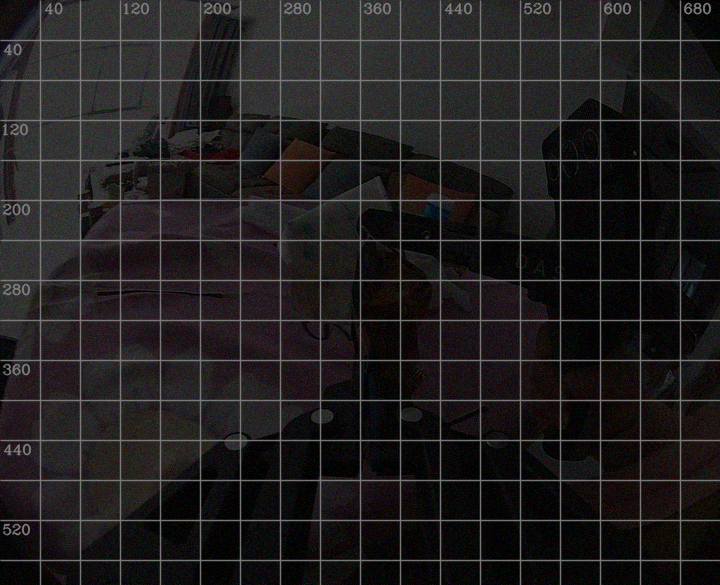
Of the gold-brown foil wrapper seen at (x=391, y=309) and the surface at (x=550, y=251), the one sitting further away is the gold-brown foil wrapper seen at (x=391, y=309).
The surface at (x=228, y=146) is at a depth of 2.045 m.
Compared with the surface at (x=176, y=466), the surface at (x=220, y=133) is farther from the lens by 2.081 m.
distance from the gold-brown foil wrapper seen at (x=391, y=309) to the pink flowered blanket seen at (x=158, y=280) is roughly 0.190 m
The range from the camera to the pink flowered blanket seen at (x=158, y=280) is 0.177 m.
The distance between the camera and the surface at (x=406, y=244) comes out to 0.119 m.
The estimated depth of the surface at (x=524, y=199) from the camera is 1.331 m.
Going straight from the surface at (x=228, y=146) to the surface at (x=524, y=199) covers 2.386 m.
